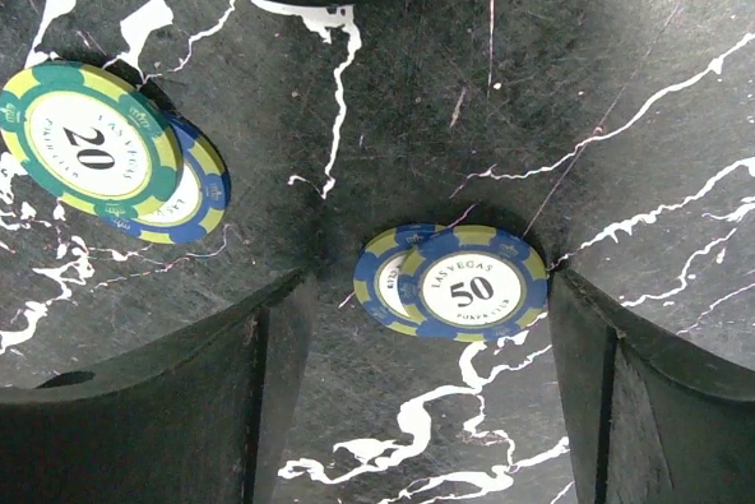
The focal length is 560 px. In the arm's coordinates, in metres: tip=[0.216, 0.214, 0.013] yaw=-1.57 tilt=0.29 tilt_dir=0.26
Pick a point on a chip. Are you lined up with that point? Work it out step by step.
Chip: at (86, 132)
Spot straight below the gripper: (428, 279)
Gap right in the image ~ -0.076 m
Gap up in the image ~ 0.044 m
Image right, in the arm's axes = (cos(yaw), sin(yaw)) = (cos(-1.57), sin(-1.57)) = (0.001, -1.000)
Image up, in the arm's axes = (-sin(yaw), cos(yaw)) = (1.000, 0.001)
Move = gap right * image right + gap up * image up = -0.076 * (0.001, -1.000) + 0.044 * (1.000, 0.001) = (0.044, 0.076) m
Target = tip + move = (0.216, 0.214) + (0.044, 0.076) = (0.260, 0.290) m
Length of the move = sqrt(0.044**2 + 0.076**2) = 0.088 m
Lined up (within 0.02 m)? 0.088 >= 0.02, so no
